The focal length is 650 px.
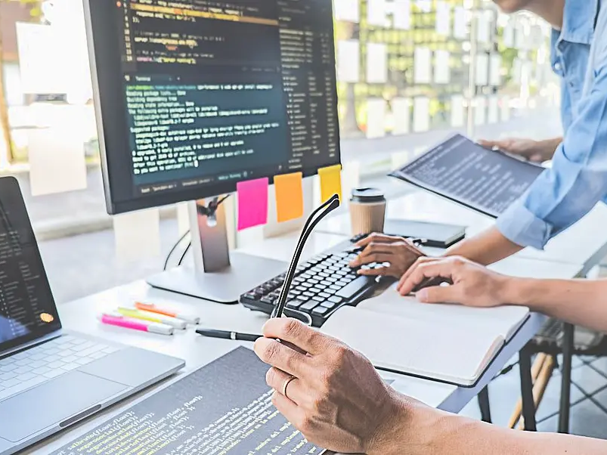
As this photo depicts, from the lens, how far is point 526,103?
118 inches

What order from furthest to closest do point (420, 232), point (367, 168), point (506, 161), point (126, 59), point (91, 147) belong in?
point (367, 168)
point (506, 161)
point (420, 232)
point (91, 147)
point (126, 59)

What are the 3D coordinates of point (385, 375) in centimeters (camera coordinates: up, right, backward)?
(-17, 10, -75)

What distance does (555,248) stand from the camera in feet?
4.45

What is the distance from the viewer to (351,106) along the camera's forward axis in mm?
1850

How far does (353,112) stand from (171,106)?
96cm

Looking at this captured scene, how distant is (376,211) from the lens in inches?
51.6

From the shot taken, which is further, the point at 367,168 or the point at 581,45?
the point at 367,168

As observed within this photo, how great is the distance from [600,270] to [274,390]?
2276mm

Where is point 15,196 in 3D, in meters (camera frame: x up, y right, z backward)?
(0.04, -0.38, -0.85)

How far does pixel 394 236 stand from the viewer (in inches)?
44.7

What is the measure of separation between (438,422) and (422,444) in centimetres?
3

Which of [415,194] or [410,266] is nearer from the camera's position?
[410,266]

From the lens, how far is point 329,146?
127cm

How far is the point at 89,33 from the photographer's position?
868 millimetres

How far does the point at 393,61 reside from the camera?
2000 mm

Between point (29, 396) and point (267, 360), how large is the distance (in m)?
0.27

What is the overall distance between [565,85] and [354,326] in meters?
0.83

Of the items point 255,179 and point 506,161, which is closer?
point 255,179

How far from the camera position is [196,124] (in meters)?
1.01

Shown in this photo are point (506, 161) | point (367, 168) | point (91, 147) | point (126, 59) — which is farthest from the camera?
point (367, 168)

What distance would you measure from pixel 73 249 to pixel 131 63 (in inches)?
16.9

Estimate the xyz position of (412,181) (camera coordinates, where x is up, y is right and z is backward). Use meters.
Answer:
(0.10, 0.24, -1.45)
